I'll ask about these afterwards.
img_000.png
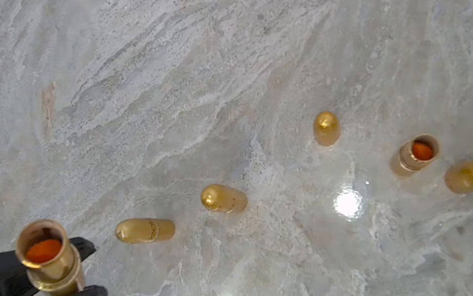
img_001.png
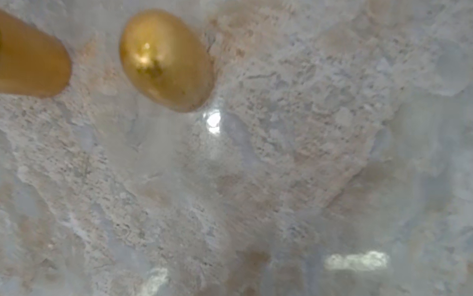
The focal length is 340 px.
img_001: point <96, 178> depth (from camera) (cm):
11
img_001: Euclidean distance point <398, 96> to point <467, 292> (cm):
6
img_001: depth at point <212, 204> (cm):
11
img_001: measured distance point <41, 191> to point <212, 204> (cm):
6
